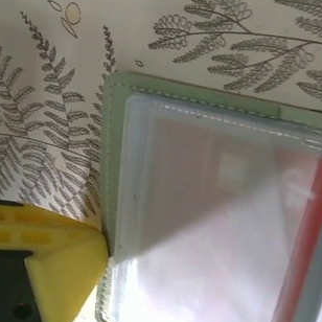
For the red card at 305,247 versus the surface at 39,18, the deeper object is the surface at 39,18.
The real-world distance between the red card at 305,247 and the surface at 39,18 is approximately 125 millimeters.
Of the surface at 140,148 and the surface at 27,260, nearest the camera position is the surface at 27,260.
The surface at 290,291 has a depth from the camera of 112 millimeters.
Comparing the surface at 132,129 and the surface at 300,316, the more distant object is the surface at 132,129.
